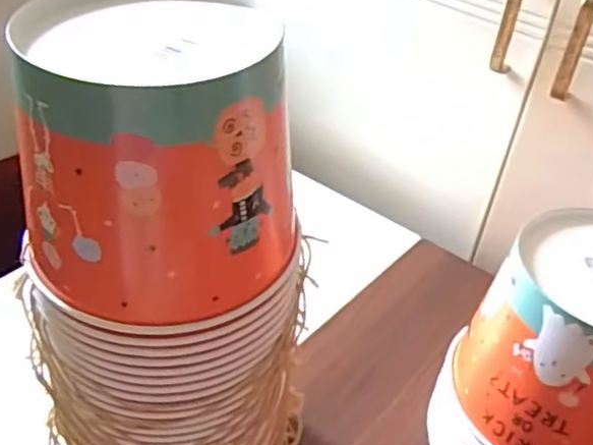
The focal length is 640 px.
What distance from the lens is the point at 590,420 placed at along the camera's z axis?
42.0cm

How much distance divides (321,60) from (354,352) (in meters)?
0.499

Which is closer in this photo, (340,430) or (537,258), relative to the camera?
(537,258)

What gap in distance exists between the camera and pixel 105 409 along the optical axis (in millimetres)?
385

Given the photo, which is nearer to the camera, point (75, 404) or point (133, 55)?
point (133, 55)

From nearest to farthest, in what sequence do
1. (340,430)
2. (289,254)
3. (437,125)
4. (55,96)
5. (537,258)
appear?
(55,96) < (289,254) < (537,258) < (340,430) < (437,125)

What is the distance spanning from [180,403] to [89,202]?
0.454ft

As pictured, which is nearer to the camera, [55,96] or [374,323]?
[55,96]

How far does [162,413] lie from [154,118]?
180 mm

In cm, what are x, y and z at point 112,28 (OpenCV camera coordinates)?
(-9.8, -10.3, 34.2)

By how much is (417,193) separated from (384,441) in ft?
1.620

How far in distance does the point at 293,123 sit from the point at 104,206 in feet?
2.267

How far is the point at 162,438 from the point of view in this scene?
0.397m

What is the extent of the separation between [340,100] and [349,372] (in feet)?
1.626

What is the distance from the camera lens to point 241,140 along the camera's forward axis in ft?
1.000

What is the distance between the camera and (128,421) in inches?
15.09

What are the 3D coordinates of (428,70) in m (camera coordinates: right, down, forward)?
(0.194, -0.222, 0.959)

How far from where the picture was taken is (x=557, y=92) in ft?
2.028

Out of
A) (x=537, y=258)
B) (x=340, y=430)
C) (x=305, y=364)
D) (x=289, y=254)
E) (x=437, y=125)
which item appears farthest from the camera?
(x=437, y=125)

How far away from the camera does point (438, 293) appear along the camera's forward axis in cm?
69.7

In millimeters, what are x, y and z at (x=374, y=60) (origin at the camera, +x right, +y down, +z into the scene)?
(116, -239, 968)

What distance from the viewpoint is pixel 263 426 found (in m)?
0.443

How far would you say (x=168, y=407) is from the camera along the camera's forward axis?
38.2cm
